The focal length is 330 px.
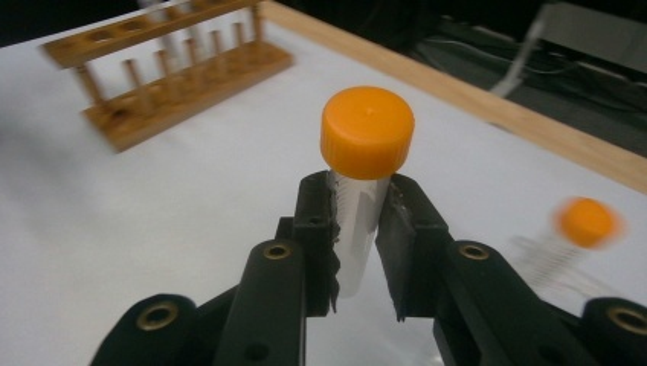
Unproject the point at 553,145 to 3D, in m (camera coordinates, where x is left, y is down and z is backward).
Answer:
(-0.270, -0.045, -0.384)

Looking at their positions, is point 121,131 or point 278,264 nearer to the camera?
point 278,264

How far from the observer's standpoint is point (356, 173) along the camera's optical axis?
0.066 metres

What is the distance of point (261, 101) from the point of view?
0.384m

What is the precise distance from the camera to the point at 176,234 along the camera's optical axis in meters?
0.262

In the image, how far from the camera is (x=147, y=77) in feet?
1.332

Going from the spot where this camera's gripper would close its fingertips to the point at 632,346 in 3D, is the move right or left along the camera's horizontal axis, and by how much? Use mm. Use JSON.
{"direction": "right", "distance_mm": 38}

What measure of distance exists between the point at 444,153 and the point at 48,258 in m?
0.353

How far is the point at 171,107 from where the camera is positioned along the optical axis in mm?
345

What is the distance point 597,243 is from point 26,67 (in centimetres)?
57.7

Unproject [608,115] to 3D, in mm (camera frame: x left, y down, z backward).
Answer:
(-1265, -305, -1454)

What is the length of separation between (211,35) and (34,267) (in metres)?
0.255

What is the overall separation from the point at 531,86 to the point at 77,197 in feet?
6.075

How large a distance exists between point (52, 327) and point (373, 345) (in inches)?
8.18

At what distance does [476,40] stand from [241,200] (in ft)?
6.687

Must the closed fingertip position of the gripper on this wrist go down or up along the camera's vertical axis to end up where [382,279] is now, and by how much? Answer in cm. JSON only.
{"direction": "down", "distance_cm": 6.3}

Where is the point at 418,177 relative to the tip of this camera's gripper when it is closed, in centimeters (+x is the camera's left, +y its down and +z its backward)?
(-8.3, -1.4, -20.3)

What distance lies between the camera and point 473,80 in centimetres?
160.4

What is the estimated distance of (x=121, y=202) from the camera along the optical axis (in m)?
0.280

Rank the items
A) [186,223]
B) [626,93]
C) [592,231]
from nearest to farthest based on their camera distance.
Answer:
1. [592,231]
2. [186,223]
3. [626,93]

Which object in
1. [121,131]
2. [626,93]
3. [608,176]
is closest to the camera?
[121,131]

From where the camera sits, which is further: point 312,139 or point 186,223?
point 312,139

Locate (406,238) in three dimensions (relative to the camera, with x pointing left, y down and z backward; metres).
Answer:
(-0.019, 0.012, -0.076)

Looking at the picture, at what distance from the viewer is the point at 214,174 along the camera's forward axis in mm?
306

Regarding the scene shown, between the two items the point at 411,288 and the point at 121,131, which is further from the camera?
the point at 121,131

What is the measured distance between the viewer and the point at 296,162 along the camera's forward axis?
0.321 meters

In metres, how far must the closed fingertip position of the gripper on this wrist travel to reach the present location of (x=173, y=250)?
0.191
